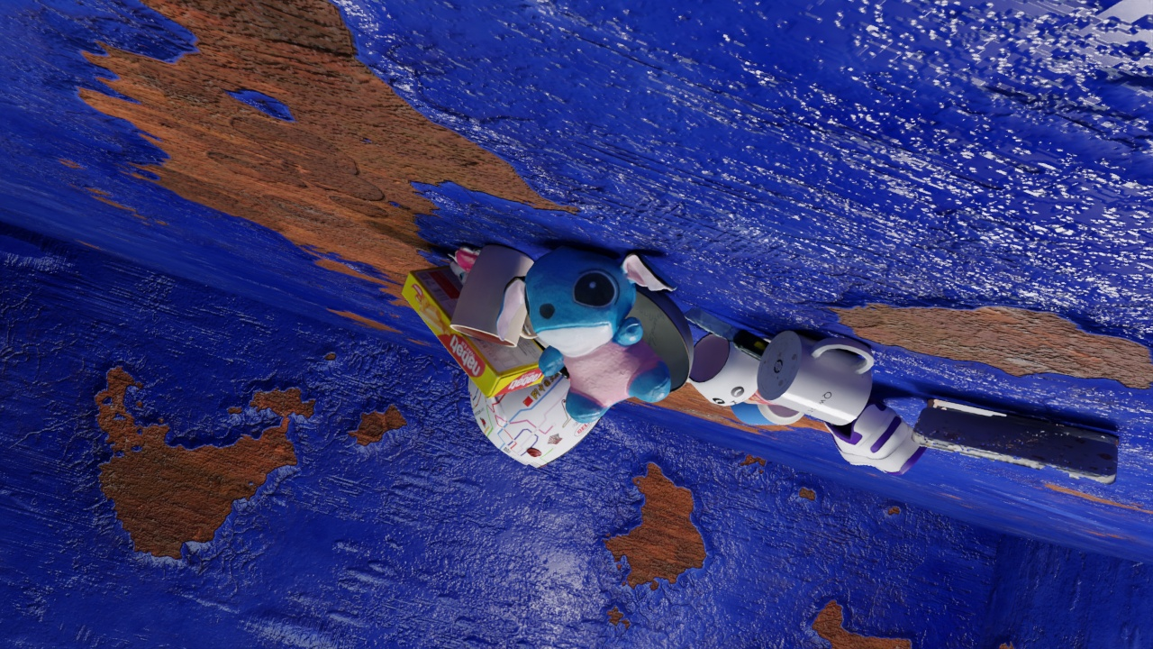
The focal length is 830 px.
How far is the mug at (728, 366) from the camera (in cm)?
103.8
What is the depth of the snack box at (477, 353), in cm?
104.9
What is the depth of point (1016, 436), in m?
0.98
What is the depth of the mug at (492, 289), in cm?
96.8
